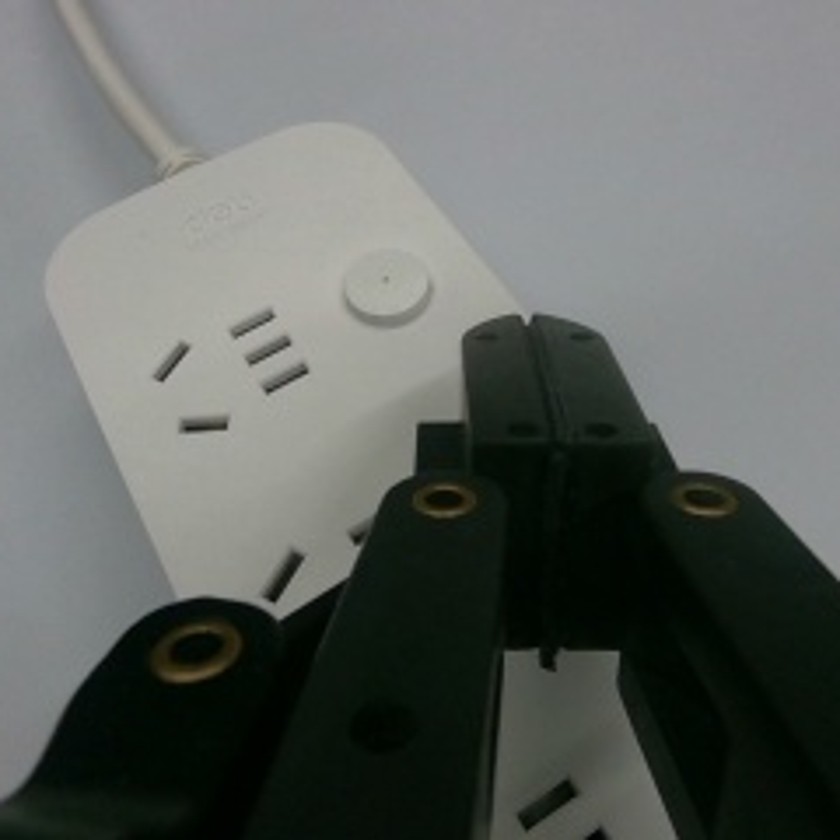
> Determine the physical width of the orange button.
I'd need a view that shows the orange button, and this one doesn't.
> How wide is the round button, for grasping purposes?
around 14 mm
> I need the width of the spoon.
The camera can't see the spoon from here.
